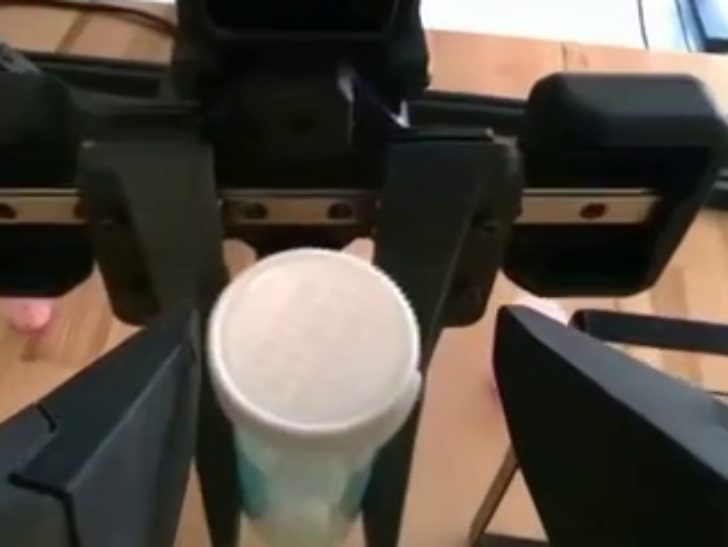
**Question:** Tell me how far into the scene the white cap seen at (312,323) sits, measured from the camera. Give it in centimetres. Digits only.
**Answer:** 9.7

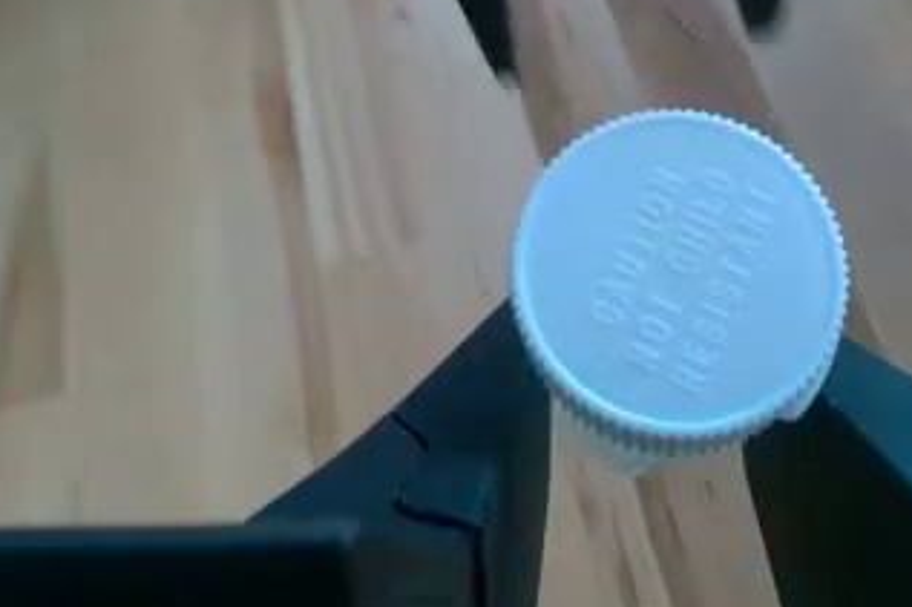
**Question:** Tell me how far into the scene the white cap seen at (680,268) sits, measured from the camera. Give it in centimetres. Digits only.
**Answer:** 7.1

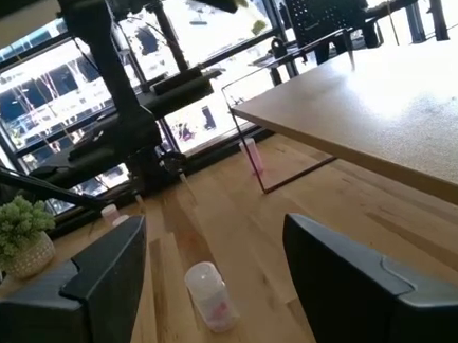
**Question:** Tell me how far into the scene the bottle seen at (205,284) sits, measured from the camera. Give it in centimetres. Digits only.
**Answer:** 31.6

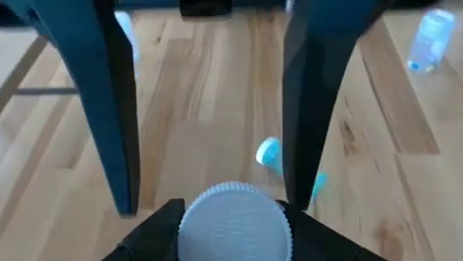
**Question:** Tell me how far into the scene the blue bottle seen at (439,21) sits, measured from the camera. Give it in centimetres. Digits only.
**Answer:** 39.4

